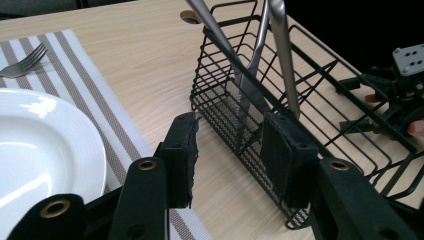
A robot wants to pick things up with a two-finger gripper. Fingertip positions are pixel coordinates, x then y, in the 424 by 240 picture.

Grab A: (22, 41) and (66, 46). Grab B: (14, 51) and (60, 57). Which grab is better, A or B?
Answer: B

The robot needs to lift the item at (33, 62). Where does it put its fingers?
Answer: [[22, 46], [63, 71]]

